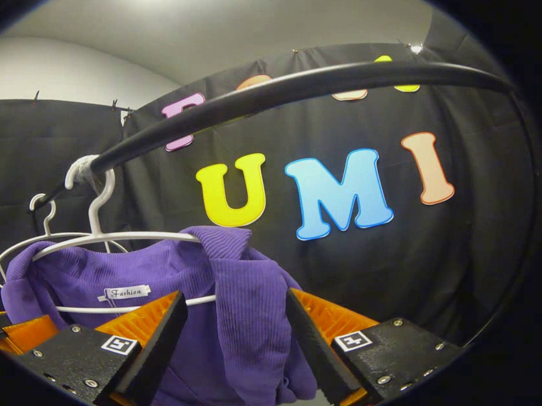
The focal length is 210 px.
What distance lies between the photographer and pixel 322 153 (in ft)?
2.783

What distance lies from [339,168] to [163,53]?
216.5 centimetres

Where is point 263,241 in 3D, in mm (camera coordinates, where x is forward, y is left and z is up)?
(849, 26, -182)

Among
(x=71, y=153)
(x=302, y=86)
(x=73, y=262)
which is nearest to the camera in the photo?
(x=302, y=86)

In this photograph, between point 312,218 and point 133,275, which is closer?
point 133,275

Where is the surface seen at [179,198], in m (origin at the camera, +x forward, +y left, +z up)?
(0.985, 0.465, 0.023)

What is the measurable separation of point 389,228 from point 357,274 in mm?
233

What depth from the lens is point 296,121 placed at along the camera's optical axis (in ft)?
2.946

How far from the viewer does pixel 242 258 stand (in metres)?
0.217

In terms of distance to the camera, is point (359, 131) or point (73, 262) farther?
point (359, 131)

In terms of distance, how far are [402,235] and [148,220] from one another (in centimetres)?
118.7

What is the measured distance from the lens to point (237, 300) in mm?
187

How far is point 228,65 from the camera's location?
6.413 ft

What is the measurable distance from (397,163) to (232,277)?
84.2cm

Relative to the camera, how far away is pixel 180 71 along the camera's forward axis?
1.809 metres

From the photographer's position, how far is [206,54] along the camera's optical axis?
1.654 m

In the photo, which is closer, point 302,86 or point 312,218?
point 302,86

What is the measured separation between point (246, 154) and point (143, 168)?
58.7 cm

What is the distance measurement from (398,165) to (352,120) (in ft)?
0.962

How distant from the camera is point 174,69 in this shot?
1741 millimetres

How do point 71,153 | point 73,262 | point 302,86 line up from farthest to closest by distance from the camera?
point 71,153, point 73,262, point 302,86

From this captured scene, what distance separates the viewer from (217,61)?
1844 mm

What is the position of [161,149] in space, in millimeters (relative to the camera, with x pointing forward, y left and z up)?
(1030, 613, 352)
